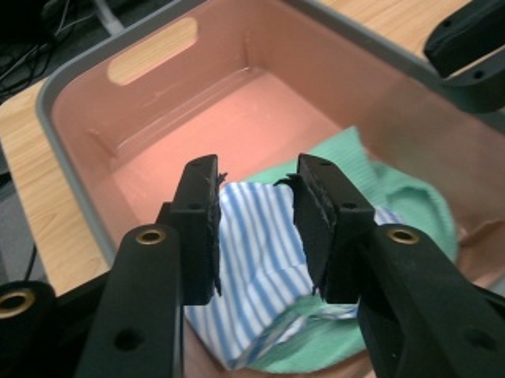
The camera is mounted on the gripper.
What distance is the slot handle from the camera at? No need to be exact.
Approx. 11 in
In three-dimensional space, how far apart are the blue-and-white striped cloth @ (258, 260) and the slot handle @ (152, 51)? No need to be exact.
Approx. 7 in
Whats the length of the slot handle
No need to be exact.
Approx. 3 in
